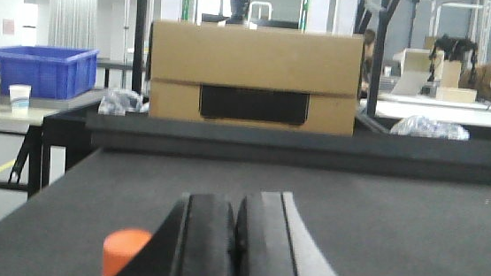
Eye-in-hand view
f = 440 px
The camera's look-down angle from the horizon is 13 degrees.
